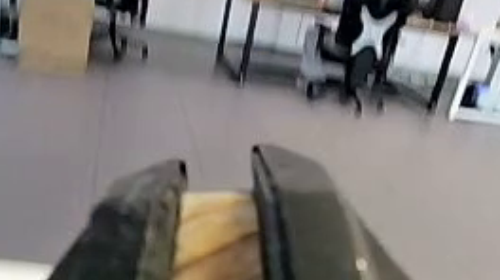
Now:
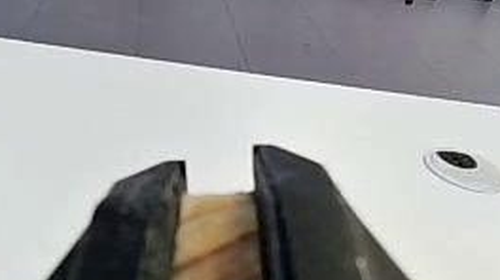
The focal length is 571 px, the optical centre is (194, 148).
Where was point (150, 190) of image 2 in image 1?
on the gripper
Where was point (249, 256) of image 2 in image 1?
on the gripper
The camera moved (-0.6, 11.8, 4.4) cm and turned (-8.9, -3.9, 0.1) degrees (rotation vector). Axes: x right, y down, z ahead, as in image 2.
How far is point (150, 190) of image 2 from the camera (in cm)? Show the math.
In image 1: it moves with the camera, so can't triangulate
Depth by eye ≈ 8.3 cm
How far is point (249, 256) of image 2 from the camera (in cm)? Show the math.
In image 1: it moves with the camera, so can't triangulate
Depth by eye ≈ 7.6 cm
